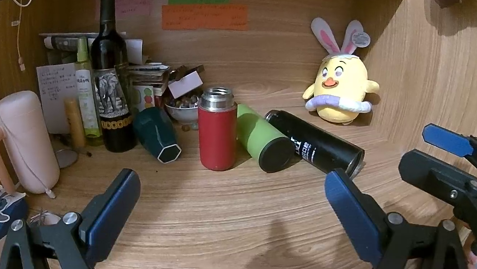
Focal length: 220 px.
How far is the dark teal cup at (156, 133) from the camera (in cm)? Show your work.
Real size ~ 10.5 cm
Opposite edges: (144, 109), (170, 162)
Size in the image = sqrt((170 - 144)**2 + (162 - 109)**2) = 59 px
Depth = focal length * real size / size in the image = 220 * 10.5 / 59 = 39.2 cm
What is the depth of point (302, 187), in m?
0.323
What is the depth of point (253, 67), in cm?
58.3
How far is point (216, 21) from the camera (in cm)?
52.1
